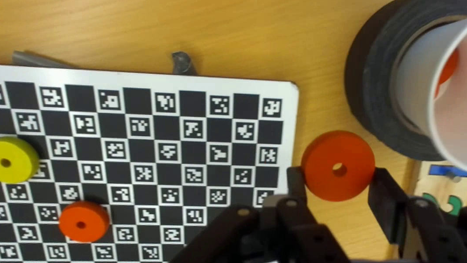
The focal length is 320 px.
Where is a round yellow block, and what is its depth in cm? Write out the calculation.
Position in the image: (18, 156)
Opposite edges: (18, 138), (18, 182)
Size in pixels = 182 − 138 = 44 px
Actual size ≈ 3.4 cm
Depth = focal length × actual size ÷ size in pixels = 320 × 3.4 ÷ 44 = 24.7 cm
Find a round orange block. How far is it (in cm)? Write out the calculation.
Position in the image: (337, 158)
Opposite edges: (304, 174), (374, 157)
Size in pixels = √((374 − 304)² + (174 − 157)²) = 72 px
Actual size ≈ 3.5 cm
Depth = focal length × actual size ÷ size in pixels = 320 × 3.5 ÷ 72 = 15.6 cm
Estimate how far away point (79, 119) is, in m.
0.240
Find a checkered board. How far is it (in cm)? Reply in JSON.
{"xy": [164, 146], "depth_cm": 25.3}
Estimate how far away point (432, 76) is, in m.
0.160
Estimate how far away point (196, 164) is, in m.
0.261
